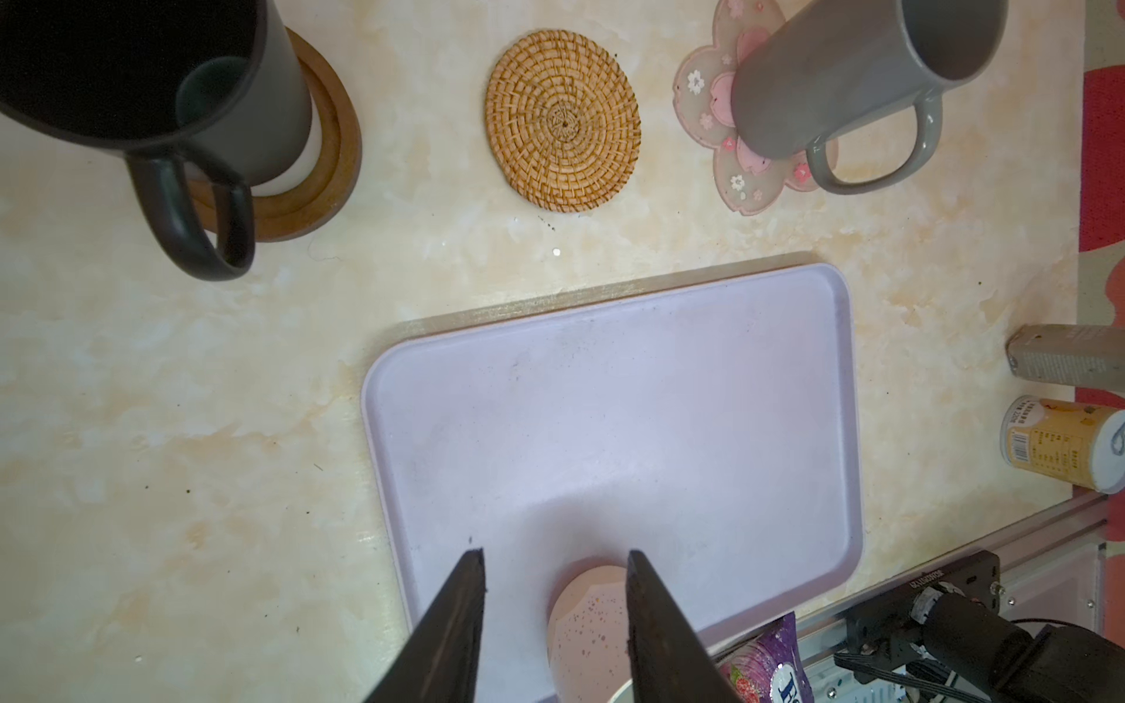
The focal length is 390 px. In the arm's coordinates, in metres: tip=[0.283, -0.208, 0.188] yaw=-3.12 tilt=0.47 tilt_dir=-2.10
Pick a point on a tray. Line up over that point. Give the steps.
Tray: pixel (650, 423)
Going straight down, the gripper lands at: (481, 407)
Gap right in the picture ≈ 0.127 m
Gap up in the picture ≈ -0.019 m
Picture right, in the arm's axes = (cos(yaw), sin(yaw)) = (cos(-3.12), sin(-3.12)) = (-1.000, -0.022)
Picture up, in the arm's axes = (-sin(yaw), cos(yaw)) = (0.022, -1.000)
Move = gap right × picture right + gap up × picture up = 0.127 × (-1.000, -0.022) + (-0.019) × (0.022, -1.000) = (-0.127, 0.016) m
New position = tip + move = (0.283, -0.208) + (-0.127, 0.016) = (0.156, -0.192) m
Distance to move = √((-0.127)² + 0.016²) = 0.128 m
Lined up before moving (within 0.02 m)? 0.128 ≥ 0.02, so no
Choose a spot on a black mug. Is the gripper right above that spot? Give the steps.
Black mug: pixel (170, 84)
Going straight down, the gripper lands at: (481, 407)
Gap right in the picture ≈ -0.150 m
Gap up in the picture ≈ 0.162 m
Picture right, in the arm's axes = (cos(yaw), sin(yaw)) = (cos(-3.12), sin(-3.12)) = (-1.000, -0.022)
Picture up, in the arm's axes = (-sin(yaw), cos(yaw)) = (0.022, -1.000)
Move = gap right × picture right + gap up × picture up = -0.150 × (-1.000, -0.022) + 0.162 × (0.022, -1.000) = (0.154, -0.159) m
New position = tip + move = (0.283, -0.208) + (0.154, -0.159) = (0.437, -0.367) m
Distance to move = √(0.154² + (-0.159)²) = 0.221 m
Lined up (within 0.02 m)? 0.221 ≥ 0.02, so no
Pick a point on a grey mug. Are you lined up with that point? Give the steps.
Grey mug: pixel (861, 60)
Going straight down, the gripper lands at: (481, 407)
Gap right in the picture ≈ 0.194 m
Gap up in the picture ≈ 0.185 m
Picture right, in the arm's axes = (cos(yaw), sin(yaw)) = (cos(-3.12), sin(-3.12)) = (-1.000, -0.022)
Picture up, in the arm's axes = (-sin(yaw), cos(yaw)) = (0.022, -1.000)
Move = gap right × picture right + gap up × picture up = 0.194 × (-1.000, -0.022) + 0.185 × (0.022, -1.000) = (-0.190, -0.189) m
New position = tip + move = (0.283, -0.208) + (-0.190, -0.189) = (0.093, -0.397) m
Distance to move = √((-0.190)² + (-0.189)²) = 0.268 m
Lined up (within 0.02 m)? 0.268 ≥ 0.02, so no
